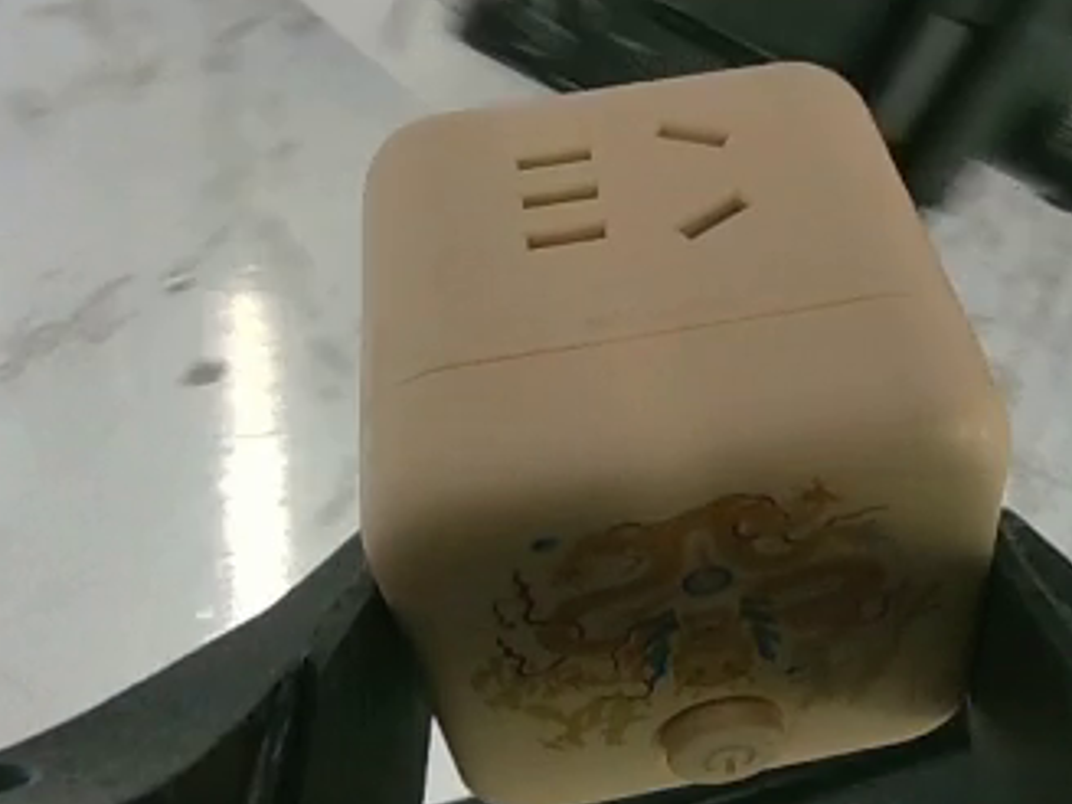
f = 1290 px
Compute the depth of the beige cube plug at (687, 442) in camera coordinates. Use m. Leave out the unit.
0.103
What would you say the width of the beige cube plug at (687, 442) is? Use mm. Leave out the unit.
54
